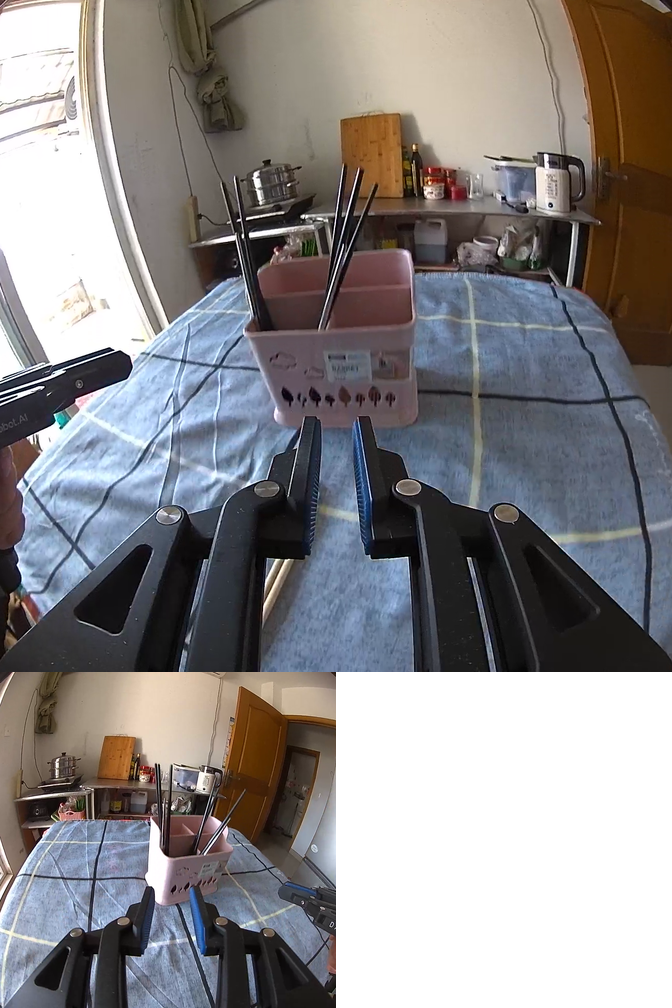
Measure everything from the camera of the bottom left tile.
depth of the matt pink plastic holder @ <188, 871>
a: 26 centimeters
b: 14 centimeters
Answer: a
Which is farther from the spot the photo was taken from, pixel <145, 735> or pixel <172, 848>?
a: pixel <145, 735>
b: pixel <172, 848>
Answer: a
Camera distance of pixel <288, 766>?
a: 579 centimeters
b: 229 centimeters
c: 364 centimeters
d: 920 centimeters
Answer: b
What depth would a depth sensor at the camera report for pixel <123, 779>?
a: 140 centimeters
b: 85 centimeters
Answer: a
Could you work out the distance between the matt pink plastic holder @ <188, 871> and pixel <172, 848>?
a: 2 centimeters
b: 1 centimeter
c: 5 centimeters
d: 3 centimeters
Answer: c
Estimate how far from the lens pixel <227, 766> is.
a: 305 centimeters
b: 129 centimeters
c: 198 centimeters
d: 84 centimeters
Answer: b
What is the depth value of pixel <276, 766>?
a: 137 centimeters
b: 242 centimeters
Answer: a
what is distance of pixel <286, 797> to the camera
a: 921 centimeters
b: 408 centimeters
c: 613 centimeters
d: 272 centimeters
Answer: d
